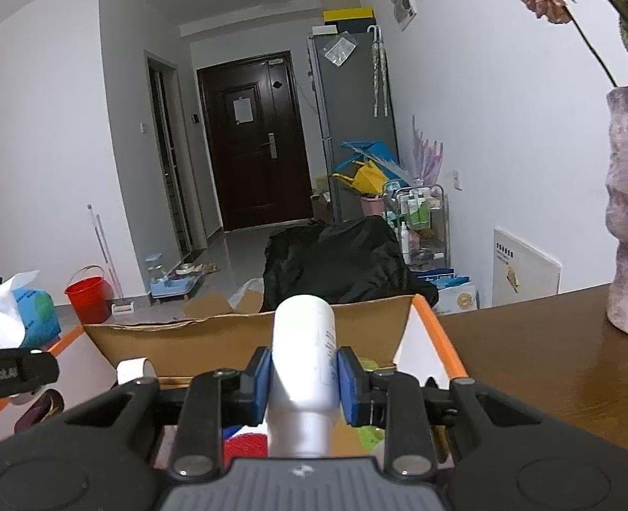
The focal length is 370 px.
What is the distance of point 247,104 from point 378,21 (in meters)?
2.268

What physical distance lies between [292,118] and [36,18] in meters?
3.177

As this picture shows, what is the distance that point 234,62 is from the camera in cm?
414.0

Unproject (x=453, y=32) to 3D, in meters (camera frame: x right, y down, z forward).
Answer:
(0.574, -0.914, 1.249)

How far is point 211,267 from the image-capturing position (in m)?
3.221

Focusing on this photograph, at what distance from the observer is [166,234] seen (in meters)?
3.152

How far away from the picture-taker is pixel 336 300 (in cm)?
135.9

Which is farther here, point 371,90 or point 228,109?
point 228,109

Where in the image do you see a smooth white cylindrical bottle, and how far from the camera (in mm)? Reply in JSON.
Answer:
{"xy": [304, 357], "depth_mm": 131}

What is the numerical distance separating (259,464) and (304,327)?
0.291 ft

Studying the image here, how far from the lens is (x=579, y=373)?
255mm

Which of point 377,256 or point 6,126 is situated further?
point 6,126

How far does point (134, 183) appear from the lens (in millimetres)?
2604

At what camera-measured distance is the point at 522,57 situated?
83.6 cm

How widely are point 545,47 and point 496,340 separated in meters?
0.828

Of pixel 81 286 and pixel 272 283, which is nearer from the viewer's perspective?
pixel 272 283

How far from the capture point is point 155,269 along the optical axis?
8.888 feet

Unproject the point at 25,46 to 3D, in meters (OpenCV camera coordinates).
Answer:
(-2.311, -1.729, 1.966)
